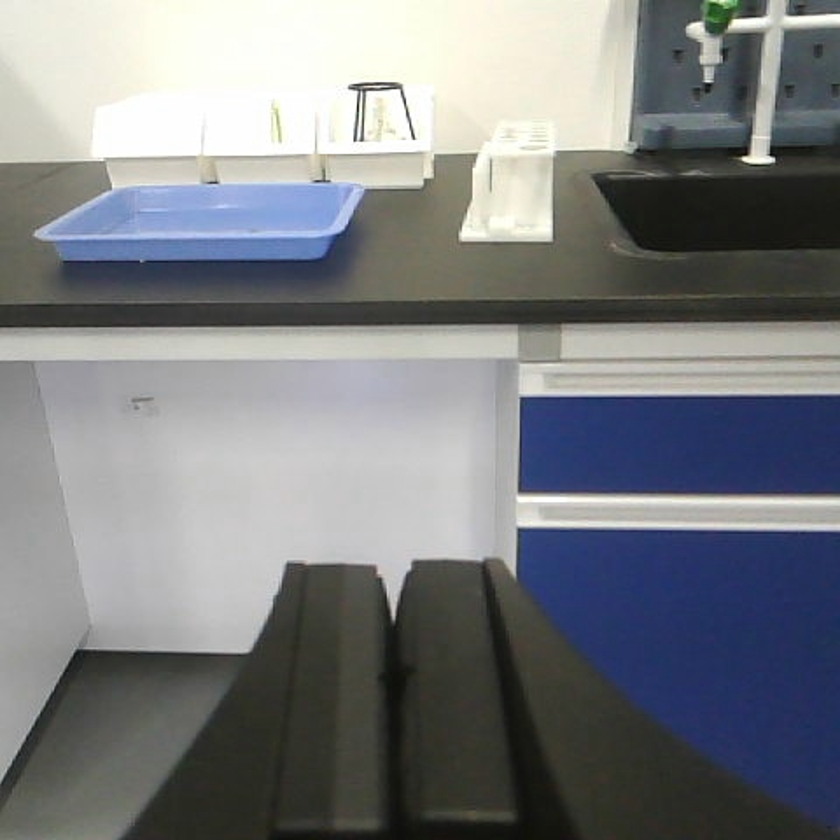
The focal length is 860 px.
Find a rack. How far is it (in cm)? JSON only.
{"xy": [511, 182], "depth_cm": 94.4}
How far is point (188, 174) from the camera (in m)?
1.23
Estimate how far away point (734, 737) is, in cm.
97.3
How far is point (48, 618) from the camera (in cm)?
130.4
